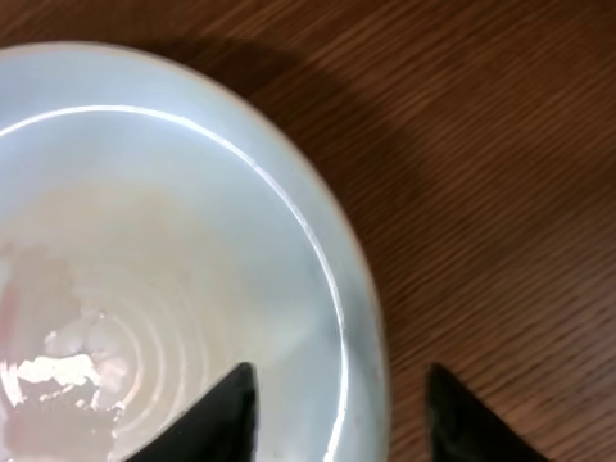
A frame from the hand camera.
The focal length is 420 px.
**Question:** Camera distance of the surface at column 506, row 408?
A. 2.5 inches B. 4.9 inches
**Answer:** B.

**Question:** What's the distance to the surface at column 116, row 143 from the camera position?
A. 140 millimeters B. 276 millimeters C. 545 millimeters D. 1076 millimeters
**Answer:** A.

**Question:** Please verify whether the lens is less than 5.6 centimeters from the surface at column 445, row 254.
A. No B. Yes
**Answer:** A.

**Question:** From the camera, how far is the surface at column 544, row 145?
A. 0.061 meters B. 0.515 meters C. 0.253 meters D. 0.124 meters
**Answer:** D.

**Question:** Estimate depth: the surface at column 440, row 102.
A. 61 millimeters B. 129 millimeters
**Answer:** B.

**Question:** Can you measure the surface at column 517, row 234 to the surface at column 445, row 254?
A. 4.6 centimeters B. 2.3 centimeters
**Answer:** B.

